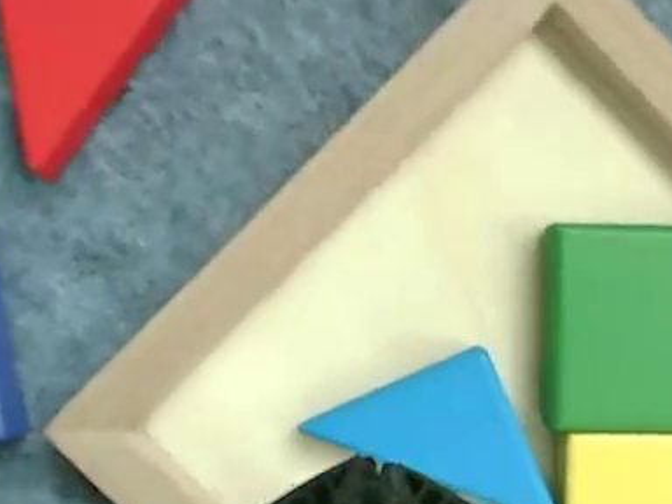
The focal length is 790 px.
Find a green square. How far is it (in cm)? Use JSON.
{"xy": [650, 331], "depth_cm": 13.4}
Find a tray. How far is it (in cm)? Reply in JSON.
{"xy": [310, 202], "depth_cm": 13.1}
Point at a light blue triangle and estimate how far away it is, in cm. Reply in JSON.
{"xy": [441, 427], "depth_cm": 13.5}
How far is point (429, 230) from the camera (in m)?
0.139
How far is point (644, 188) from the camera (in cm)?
14.1
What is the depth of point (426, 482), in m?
0.113
